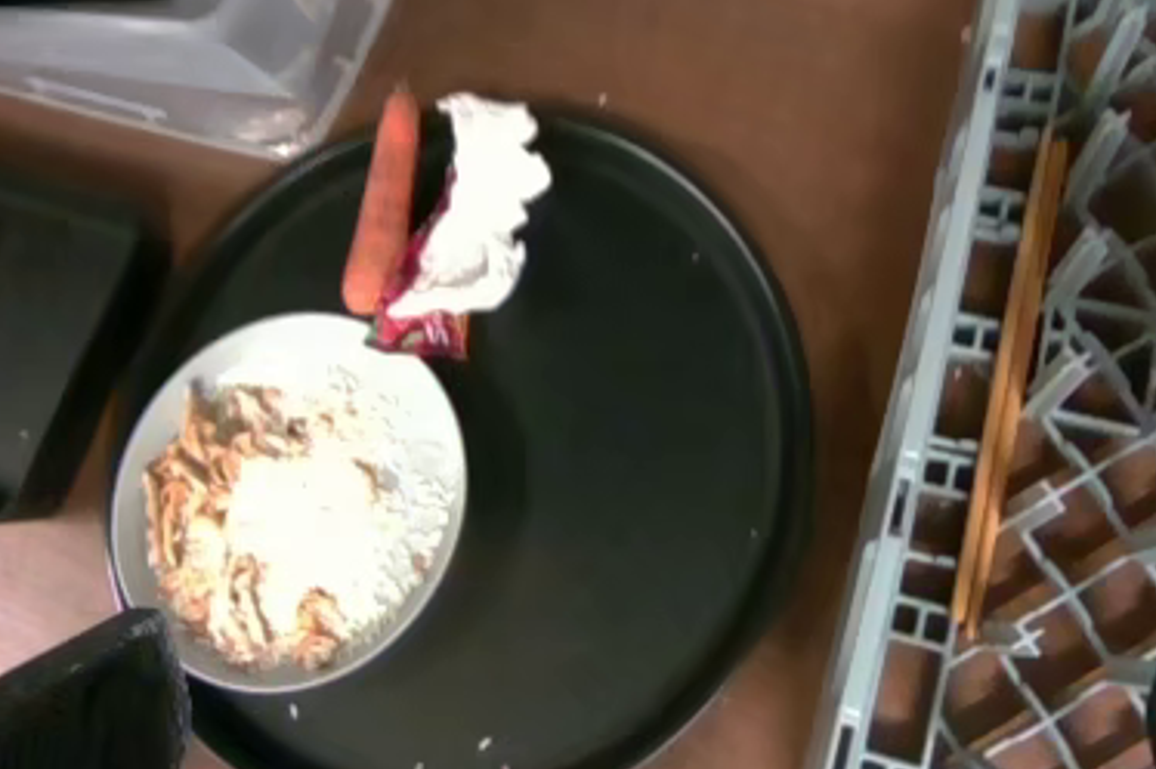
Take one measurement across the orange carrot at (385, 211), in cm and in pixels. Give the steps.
Actual size: about 12.1 cm
Endpoints: (362, 312), (413, 95)
Apparent size = sqrt((413 - 362)^2 + (312 - 95)^2) = 223 px
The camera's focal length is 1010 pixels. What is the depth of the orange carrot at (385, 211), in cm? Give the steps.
Depth = focal length * actual size / apparent size = 1010 * 12.1 / 223 = 54.8 cm
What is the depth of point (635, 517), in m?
0.487
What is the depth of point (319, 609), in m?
0.486
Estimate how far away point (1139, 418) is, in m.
0.450
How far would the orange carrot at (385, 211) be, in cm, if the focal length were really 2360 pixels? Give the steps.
Depth = focal length * actual size / apparent size = 2360 * 12.1 / 223 = 128.1 cm
